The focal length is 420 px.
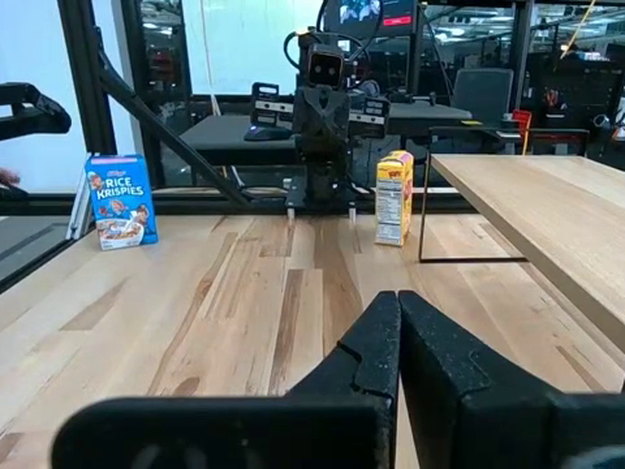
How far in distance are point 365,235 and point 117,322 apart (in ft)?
1.216

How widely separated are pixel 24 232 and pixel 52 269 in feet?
0.640

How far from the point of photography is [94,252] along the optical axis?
2.077 ft

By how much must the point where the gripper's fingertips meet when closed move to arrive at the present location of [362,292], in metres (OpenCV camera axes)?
(0.037, 0.050, 0.392)

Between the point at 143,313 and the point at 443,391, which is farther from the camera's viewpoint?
the point at 143,313

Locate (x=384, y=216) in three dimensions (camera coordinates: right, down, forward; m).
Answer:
(0.107, -0.026, 0.609)

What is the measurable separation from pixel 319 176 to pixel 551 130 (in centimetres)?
206.3

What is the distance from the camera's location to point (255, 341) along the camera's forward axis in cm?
41.5

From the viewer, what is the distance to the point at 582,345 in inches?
15.27

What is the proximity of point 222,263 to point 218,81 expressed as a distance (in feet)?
10.772

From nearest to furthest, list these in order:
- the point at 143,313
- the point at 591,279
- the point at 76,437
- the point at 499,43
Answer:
the point at 76,437, the point at 591,279, the point at 143,313, the point at 499,43

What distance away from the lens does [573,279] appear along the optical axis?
197mm

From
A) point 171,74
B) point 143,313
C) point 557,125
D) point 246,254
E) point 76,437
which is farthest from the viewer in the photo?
point 171,74

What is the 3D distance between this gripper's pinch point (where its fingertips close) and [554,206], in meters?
0.271

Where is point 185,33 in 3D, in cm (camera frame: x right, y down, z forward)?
(-99.5, -159.5, 346.4)

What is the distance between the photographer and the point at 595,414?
0.104ft

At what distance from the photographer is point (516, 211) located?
1.004ft

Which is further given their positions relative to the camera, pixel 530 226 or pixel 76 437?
pixel 530 226

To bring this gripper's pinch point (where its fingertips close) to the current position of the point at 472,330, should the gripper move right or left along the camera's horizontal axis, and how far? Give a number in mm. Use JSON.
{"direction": "right", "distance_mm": 140}

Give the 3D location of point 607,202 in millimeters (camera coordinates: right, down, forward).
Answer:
(245, -27, 323)

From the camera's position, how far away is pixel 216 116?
1.653m

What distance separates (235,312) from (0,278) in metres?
0.314

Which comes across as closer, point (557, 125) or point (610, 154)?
point (557, 125)

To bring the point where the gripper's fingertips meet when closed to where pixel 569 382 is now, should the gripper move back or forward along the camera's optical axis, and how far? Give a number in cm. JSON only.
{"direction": "forward", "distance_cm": 23.1}

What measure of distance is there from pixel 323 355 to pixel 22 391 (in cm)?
24.3

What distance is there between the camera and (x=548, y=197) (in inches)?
13.26

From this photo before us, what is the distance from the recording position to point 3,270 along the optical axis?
58.2 centimetres
